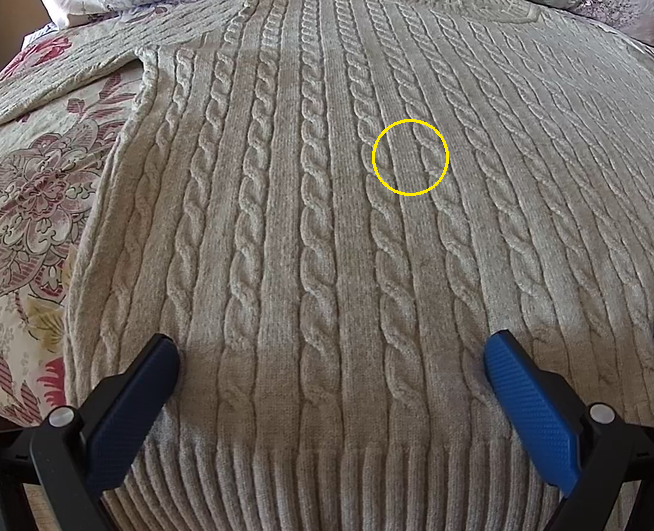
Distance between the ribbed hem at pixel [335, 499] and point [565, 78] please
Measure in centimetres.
29.4
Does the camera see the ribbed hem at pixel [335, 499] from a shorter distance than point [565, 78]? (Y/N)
Y
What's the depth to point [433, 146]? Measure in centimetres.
15.7
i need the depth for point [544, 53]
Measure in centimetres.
22.7
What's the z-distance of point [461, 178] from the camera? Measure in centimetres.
14.7
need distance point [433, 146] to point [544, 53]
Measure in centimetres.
18.8
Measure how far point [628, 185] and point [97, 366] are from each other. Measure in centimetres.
25.8
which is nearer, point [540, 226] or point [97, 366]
point [97, 366]
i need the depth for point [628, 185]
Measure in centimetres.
15.0
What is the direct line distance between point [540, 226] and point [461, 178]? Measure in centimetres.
4.0
